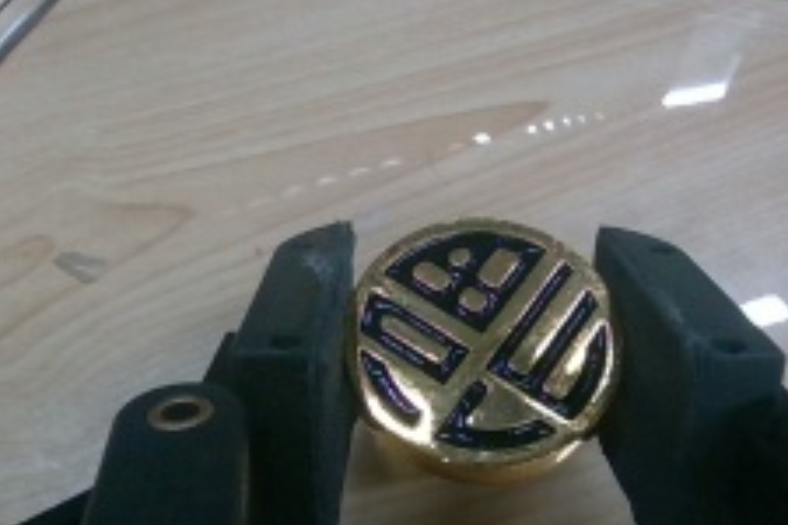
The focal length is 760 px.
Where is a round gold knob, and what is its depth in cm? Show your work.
Location: (485, 348)
Endpoints: (355, 350), (621, 350)
Span in the image = 621 − 355 = 266 px
Physical span ≈ 2.6 cm
Depth = focal length × physical span / span in the image = 760 × 2.6 / 266 = 7.4 cm
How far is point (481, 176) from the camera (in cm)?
14.4
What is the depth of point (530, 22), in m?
0.167
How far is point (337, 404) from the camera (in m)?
0.082
